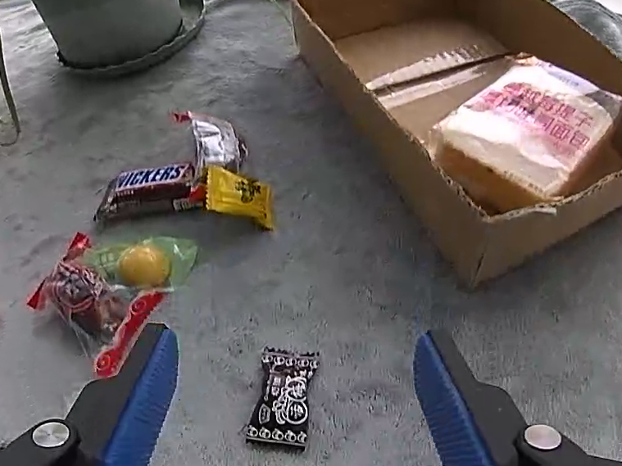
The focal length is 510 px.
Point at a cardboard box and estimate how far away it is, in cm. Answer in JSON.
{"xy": [483, 250], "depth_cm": 22.6}
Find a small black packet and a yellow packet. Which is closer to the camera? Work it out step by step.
Small black packet: at (282, 395), depth ≈ 23.2 cm
Yellow packet: at (238, 197), depth ≈ 28.7 cm
Depths: 23.2 < 28.7
Closer to the camera: small black packet
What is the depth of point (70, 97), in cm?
41.9
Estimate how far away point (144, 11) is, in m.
0.40
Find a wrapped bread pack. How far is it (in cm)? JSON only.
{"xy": [530, 133], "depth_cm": 26.4}
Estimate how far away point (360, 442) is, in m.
0.22
